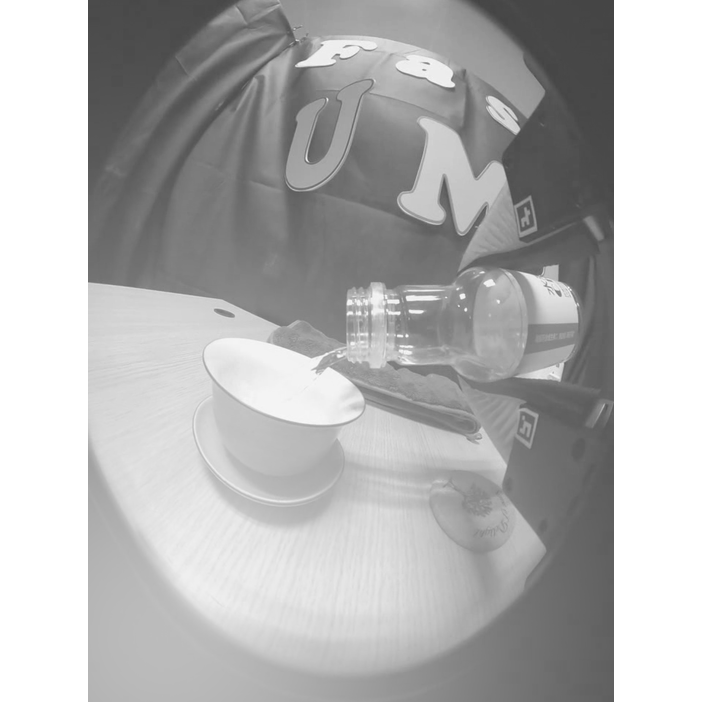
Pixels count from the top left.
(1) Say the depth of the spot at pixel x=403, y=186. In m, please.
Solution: 0.414
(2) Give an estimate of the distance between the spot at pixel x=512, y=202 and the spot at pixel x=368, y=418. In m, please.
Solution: 0.296
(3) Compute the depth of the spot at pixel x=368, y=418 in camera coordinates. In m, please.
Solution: 0.310
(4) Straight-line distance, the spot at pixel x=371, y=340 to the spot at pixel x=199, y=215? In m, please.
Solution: 0.800
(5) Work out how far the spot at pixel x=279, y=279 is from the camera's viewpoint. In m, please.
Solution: 0.533
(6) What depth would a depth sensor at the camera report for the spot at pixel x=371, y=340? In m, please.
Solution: 0.103
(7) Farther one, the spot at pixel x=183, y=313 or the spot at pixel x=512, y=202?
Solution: spot at pixel x=183, y=313
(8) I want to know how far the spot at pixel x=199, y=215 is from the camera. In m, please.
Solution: 0.502
